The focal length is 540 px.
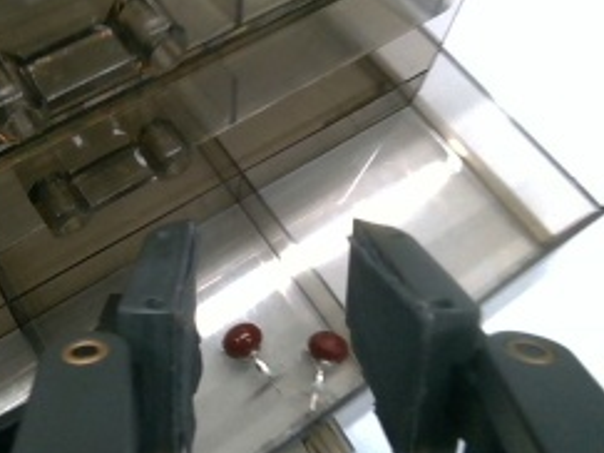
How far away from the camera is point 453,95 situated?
209 mm

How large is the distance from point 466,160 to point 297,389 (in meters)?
0.099

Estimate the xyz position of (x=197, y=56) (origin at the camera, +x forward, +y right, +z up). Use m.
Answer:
(0.109, -0.022, 0.035)

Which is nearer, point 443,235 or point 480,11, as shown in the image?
point 443,235

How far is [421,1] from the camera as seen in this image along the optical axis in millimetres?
155

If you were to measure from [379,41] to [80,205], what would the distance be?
0.096m

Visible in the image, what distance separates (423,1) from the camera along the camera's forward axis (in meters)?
0.157

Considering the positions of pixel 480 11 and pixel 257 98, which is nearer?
pixel 257 98

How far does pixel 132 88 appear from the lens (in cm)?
10.3

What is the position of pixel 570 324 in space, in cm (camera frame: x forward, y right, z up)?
(17.4, 7.9, -2.9)

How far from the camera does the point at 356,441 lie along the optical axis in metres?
0.148

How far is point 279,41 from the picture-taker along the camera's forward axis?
12.5 cm

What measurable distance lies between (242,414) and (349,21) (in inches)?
4.15

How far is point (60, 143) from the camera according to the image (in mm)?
100

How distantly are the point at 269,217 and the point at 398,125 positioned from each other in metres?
0.059

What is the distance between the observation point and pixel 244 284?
161 millimetres

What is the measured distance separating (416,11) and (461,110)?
5.7 centimetres

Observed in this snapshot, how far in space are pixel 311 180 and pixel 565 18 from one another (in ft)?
0.441

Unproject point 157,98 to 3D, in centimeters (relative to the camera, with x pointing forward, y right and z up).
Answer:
(11.0, -3.0, 2.7)

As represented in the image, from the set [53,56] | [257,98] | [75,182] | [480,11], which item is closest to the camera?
[53,56]

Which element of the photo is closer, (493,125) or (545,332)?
(545,332)

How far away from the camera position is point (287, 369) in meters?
0.152

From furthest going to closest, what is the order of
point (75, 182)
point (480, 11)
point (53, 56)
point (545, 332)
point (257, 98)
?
point (480, 11), point (545, 332), point (257, 98), point (75, 182), point (53, 56)
